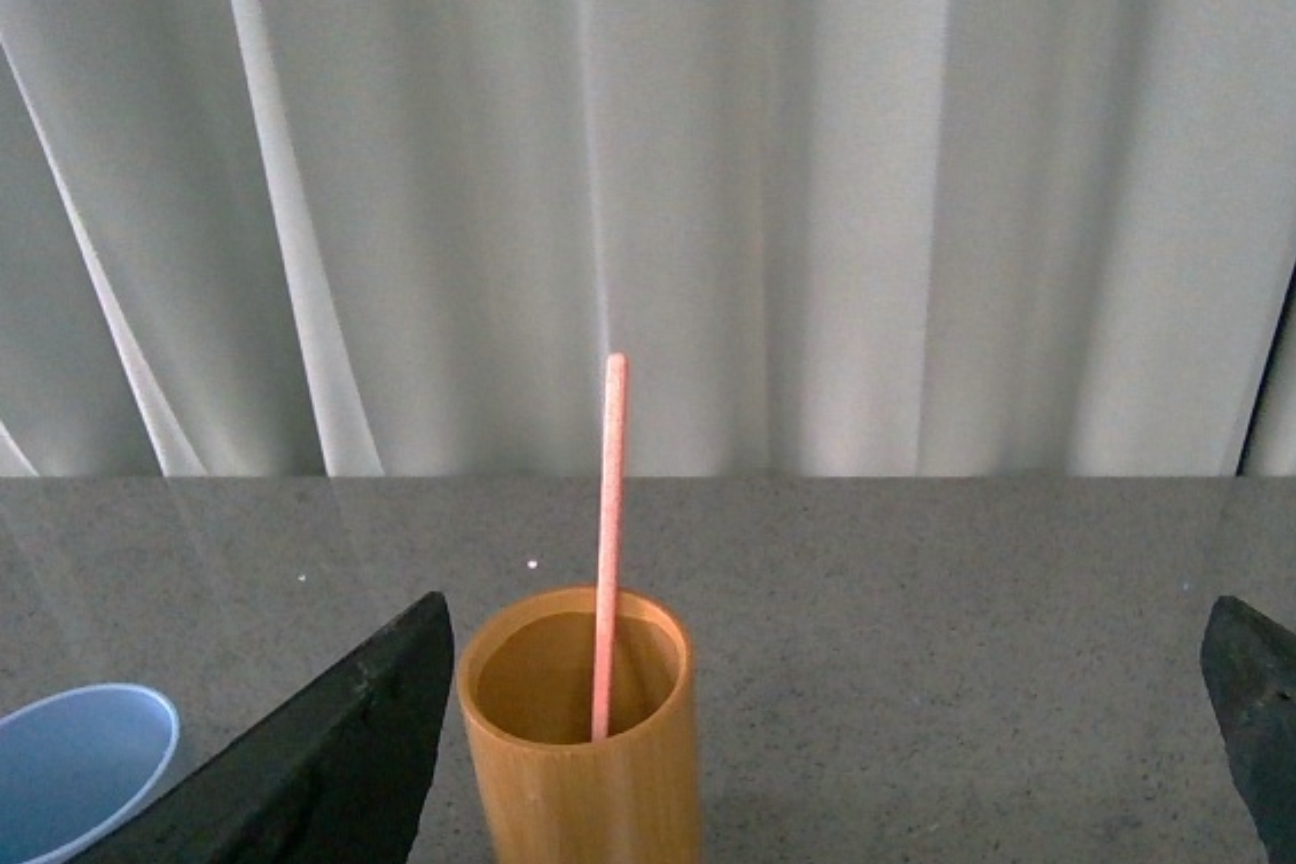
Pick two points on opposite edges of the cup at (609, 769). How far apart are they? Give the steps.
Real size ≈ 7.5 cm
Opposite edges: (476, 774), (696, 767)
Size in the image = √((696 − 476)² + (774 − 767)²) = 220 px
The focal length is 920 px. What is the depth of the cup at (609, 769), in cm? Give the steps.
Depth = focal length × real size ÷ size in the image = 920 × 7.5 ÷ 220 = 31.4 cm
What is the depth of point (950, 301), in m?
0.582
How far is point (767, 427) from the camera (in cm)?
66.6
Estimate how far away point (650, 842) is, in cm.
31.7
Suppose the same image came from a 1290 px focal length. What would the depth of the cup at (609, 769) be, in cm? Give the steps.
Depth = focal length × real size ÷ size in the image = 1290 × 7.5 ÷ 220 = 44.0 cm
